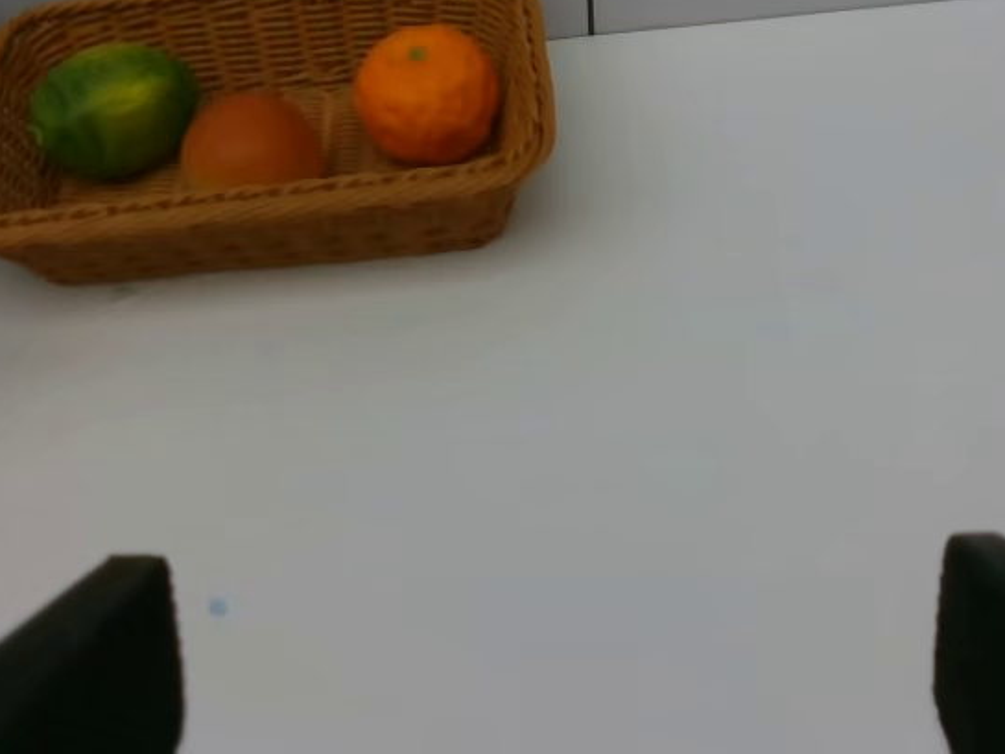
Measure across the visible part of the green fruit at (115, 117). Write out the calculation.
Physical size ≈ 7.1 cm
Edges: (115, 43), (115, 179)
Size in pixels = 179 − 43 = 136 px
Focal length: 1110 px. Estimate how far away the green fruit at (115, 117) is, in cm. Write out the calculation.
Distance = focal length × physical size / size in pixels = 1110 × 7.1 / 136 = 57.9 cm
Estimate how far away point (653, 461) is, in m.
0.470
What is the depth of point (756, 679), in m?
0.398
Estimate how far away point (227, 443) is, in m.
0.496
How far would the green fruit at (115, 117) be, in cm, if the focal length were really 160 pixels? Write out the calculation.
Distance = focal length × physical size / size in pixels = 160 × 7.1 / 136 = 8.4 cm
